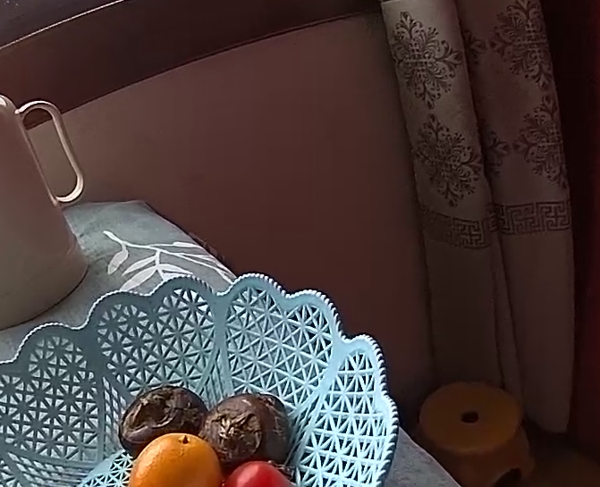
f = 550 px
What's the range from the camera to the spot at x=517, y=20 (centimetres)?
Roughly 73.6 centimetres from the viewpoint.
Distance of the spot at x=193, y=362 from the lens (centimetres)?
Around 27.3 centimetres.
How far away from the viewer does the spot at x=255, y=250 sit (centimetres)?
83.8 centimetres.
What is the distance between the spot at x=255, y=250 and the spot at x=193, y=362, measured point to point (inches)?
22.3 inches or so.
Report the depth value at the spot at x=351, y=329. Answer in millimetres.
Its depth is about 976 millimetres.
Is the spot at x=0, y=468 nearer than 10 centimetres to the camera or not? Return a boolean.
False
